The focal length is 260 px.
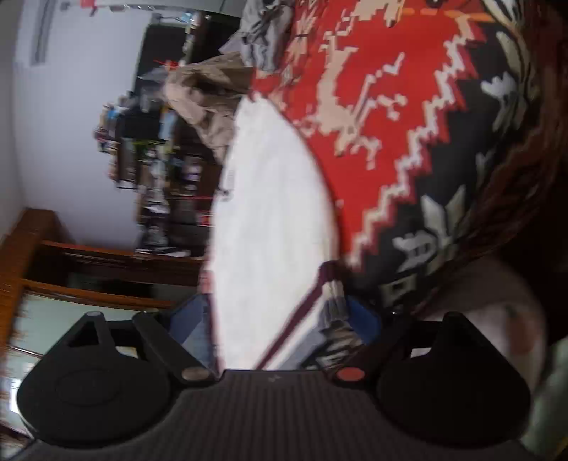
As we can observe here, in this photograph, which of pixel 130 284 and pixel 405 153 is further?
pixel 130 284

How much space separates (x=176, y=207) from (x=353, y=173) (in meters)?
2.278

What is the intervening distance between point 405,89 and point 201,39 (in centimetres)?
162.3

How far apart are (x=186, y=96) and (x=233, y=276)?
90.6 cm

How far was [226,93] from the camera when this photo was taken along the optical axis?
108.7 centimetres

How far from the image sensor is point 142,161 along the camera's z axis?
82.86 inches

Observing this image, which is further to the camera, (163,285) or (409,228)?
(163,285)

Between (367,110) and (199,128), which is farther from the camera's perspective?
(199,128)

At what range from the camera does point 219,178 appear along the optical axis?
2067 millimetres

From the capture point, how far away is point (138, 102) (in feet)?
5.339

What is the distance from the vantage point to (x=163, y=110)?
158.2 centimetres

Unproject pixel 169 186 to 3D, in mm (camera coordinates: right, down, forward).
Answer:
(-871, -396, 2049)

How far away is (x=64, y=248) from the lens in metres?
2.277

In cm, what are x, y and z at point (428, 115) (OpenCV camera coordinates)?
(7.3, -5.6, 10.0)

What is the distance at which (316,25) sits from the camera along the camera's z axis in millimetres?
228

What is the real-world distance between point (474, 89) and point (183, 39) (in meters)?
2.131

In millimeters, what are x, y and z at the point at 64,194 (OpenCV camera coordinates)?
(-2234, -423, 2141)

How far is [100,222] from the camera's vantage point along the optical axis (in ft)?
8.114

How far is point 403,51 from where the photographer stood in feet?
0.366

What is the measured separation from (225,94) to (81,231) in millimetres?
2542

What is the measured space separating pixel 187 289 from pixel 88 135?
7.931 ft

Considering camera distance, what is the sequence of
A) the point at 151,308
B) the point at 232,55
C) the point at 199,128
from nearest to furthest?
the point at 232,55 → the point at 199,128 → the point at 151,308

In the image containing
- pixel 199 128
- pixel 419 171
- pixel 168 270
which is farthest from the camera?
pixel 168 270
